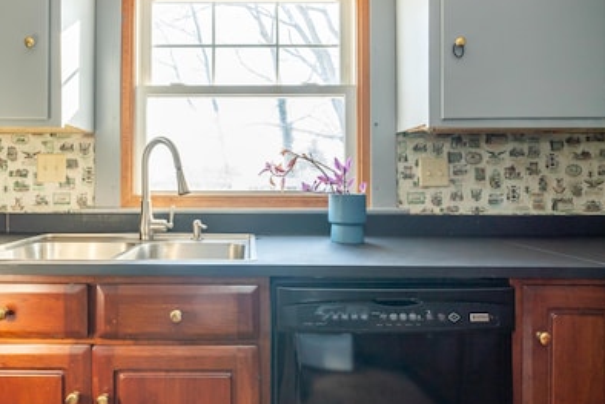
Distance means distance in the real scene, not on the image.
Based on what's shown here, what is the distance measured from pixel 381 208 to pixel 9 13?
1.51m

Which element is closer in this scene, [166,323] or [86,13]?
[166,323]

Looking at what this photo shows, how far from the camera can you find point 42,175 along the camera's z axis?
1.72 m

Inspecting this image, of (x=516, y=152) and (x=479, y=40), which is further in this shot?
(x=516, y=152)

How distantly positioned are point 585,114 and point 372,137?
692mm

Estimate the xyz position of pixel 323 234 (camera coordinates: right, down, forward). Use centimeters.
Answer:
(7, 12, 184)

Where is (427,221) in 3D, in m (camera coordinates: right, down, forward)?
(0.47, 0.07, 1.91)

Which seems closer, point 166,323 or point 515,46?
point 166,323

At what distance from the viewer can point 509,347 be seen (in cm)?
130

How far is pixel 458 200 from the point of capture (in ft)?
6.40

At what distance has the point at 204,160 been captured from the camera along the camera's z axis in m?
1.89

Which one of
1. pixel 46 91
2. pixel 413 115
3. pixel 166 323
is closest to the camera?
pixel 166 323

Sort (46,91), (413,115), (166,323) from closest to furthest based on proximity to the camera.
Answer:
(166,323)
(46,91)
(413,115)

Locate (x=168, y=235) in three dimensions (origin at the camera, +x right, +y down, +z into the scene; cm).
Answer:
(-51, 13, 174)

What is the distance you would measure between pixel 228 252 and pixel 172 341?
0.51m

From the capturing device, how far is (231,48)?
75.6 inches

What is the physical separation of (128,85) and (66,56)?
332mm

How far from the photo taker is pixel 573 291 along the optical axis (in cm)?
132

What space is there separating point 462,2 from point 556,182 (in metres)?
0.82

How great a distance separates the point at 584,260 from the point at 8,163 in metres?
1.95

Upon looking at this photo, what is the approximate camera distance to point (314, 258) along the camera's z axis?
132 centimetres

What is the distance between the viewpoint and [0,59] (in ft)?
4.63

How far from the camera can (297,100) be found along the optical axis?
195 cm
